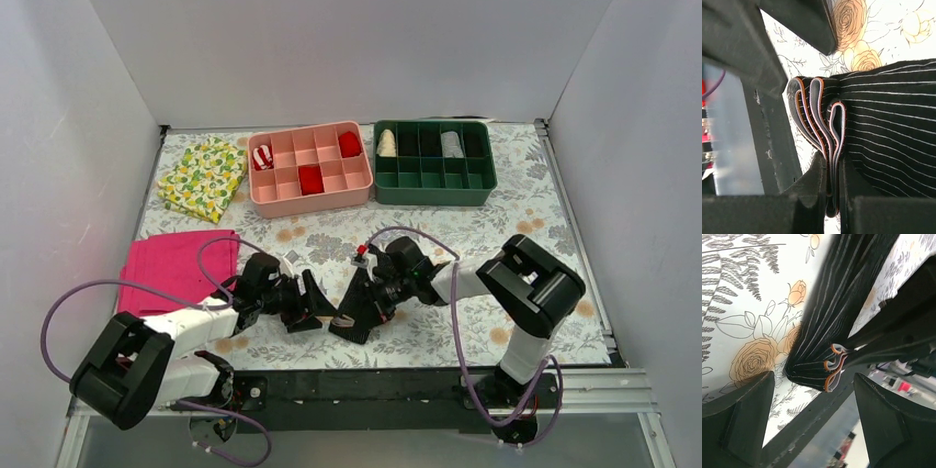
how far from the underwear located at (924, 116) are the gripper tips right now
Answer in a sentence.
The underwear located at (924, 116) is located 2.7 in from the end effector's fingertips.
